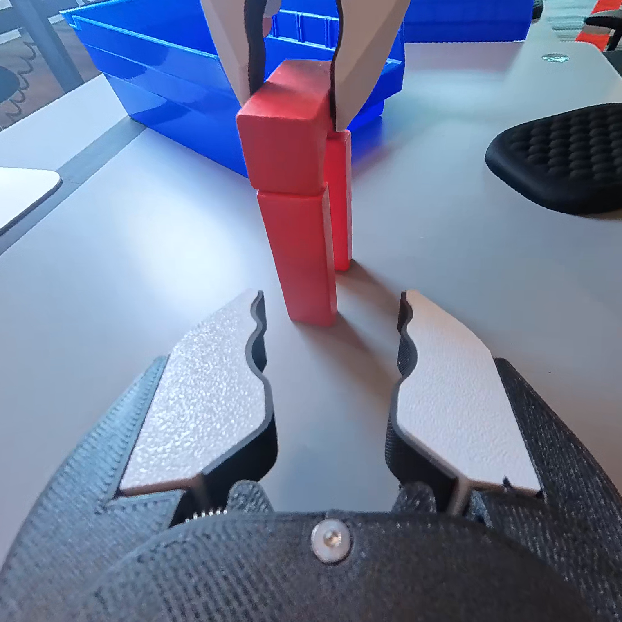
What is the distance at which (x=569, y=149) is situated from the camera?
0.269 metres

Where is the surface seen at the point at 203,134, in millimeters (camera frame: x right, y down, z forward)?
(-101, -169, 326)

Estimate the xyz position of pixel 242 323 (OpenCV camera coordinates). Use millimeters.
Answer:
(-21, 4, 106)

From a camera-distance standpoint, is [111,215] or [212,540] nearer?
[212,540]

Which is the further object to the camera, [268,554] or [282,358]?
[282,358]

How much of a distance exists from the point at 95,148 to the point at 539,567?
1.640 ft

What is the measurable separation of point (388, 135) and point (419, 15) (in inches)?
14.50

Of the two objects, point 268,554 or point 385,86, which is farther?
point 385,86

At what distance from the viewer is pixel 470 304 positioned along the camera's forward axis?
20.6 centimetres

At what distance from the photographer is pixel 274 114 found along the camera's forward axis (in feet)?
0.390

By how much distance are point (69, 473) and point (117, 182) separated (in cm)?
35.3

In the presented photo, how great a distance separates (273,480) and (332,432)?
0.036 metres

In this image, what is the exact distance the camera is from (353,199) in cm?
28.9

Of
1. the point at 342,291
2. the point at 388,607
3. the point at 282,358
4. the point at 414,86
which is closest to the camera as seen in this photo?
the point at 388,607

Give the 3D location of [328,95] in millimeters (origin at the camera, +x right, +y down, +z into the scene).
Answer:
(8, -84, 129)

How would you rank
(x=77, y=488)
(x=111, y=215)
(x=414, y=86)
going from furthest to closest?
1. (x=414, y=86)
2. (x=111, y=215)
3. (x=77, y=488)

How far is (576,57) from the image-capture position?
0.443 meters

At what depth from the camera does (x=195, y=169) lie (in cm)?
34.7

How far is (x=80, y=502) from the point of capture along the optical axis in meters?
0.060

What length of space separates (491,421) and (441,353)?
0.024 meters

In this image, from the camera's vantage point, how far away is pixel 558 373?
170mm

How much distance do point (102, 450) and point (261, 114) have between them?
0.368ft

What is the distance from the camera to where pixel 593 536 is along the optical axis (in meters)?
0.050
